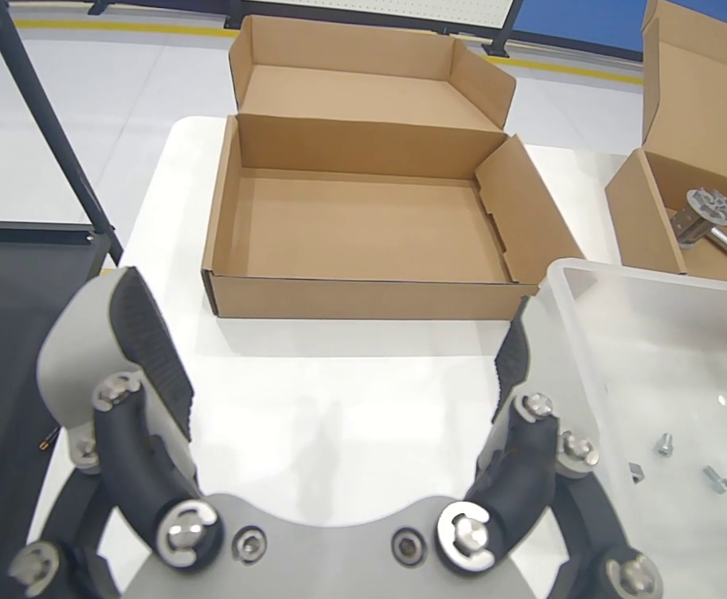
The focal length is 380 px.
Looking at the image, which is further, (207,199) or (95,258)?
(95,258)

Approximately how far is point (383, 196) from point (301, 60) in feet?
0.833

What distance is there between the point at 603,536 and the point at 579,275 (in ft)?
0.890

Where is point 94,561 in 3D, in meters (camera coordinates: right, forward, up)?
(-0.055, 0.071, -0.054)

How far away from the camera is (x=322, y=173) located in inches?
17.70

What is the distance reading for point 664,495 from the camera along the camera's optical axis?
0.325 metres

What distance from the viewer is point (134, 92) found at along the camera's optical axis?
4.373 ft

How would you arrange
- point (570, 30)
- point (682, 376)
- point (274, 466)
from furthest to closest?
point (570, 30) > point (682, 376) > point (274, 466)

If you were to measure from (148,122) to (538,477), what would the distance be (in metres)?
1.587

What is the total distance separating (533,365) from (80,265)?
60.8 cm

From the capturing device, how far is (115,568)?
0.214 meters

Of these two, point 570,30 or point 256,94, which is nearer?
point 256,94

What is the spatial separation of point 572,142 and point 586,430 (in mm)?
1930

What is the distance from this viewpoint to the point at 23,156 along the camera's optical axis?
1.068 m

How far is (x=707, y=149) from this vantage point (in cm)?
50.7

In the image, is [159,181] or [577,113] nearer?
[159,181]

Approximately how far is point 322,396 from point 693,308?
0.338 meters

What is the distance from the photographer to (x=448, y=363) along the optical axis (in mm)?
346

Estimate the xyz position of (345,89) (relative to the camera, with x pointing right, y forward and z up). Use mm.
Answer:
(-22, 496, 281)

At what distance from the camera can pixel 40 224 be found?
500mm

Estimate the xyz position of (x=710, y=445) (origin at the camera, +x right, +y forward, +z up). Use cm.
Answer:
(31.1, 36.1, -13.1)

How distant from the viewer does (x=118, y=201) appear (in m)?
1.047

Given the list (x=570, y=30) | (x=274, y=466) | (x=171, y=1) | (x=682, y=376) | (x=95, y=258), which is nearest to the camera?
(x=274, y=466)
